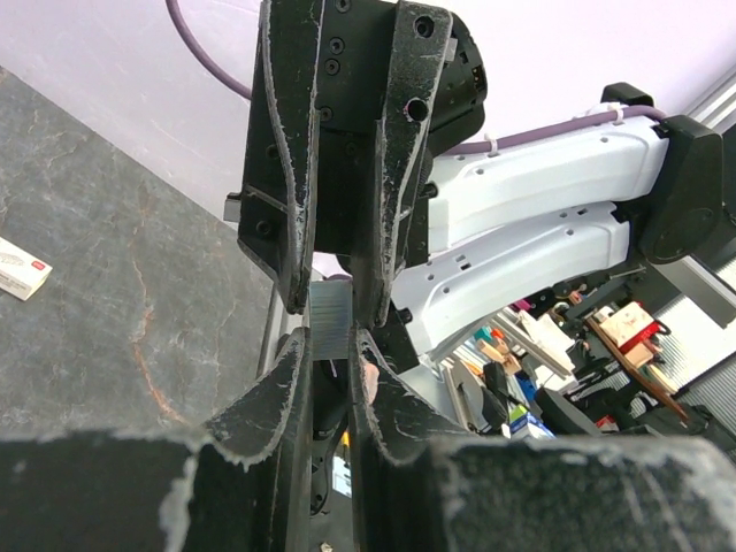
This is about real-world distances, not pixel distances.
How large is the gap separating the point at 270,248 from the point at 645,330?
10.627 feet

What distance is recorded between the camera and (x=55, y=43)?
568 millimetres

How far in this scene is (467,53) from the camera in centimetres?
27.1

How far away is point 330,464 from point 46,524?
453 mm

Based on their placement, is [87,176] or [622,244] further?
[87,176]

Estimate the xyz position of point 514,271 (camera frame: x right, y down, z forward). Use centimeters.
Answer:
(11.6, -0.3, 40.5)

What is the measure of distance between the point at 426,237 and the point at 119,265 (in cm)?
29.3

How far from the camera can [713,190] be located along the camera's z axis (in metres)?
0.382

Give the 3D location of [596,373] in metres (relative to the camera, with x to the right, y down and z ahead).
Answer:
(1.498, 0.642, 3.362)

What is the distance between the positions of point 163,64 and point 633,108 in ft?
1.680

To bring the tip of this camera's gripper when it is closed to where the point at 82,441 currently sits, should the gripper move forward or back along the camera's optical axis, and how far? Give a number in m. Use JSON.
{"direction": "back", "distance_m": 0.115}

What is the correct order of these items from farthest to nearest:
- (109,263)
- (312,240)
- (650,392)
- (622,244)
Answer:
(650,392)
(109,263)
(622,244)
(312,240)

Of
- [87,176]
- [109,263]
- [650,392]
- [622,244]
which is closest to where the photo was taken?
[622,244]

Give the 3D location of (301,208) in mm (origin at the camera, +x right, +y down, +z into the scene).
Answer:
(-20, -20, 147)

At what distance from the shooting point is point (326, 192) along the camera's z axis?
207mm

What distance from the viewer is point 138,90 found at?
602 mm

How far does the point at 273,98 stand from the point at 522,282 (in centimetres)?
29.7

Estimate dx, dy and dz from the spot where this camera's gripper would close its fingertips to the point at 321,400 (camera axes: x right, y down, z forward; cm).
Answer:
(-3.1, 9.3, 29.4)

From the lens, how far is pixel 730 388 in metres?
3.277

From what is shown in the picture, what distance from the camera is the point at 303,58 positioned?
0.569ft

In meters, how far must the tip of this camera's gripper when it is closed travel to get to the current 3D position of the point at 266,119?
0.098

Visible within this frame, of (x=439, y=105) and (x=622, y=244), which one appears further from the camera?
(x=622, y=244)

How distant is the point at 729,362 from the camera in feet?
10.849

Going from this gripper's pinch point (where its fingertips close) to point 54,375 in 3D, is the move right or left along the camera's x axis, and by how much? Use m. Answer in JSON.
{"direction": "left", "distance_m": 0.201}

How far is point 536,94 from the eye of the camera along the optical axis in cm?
64.8

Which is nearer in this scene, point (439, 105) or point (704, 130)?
point (439, 105)

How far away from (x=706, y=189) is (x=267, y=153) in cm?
34.1
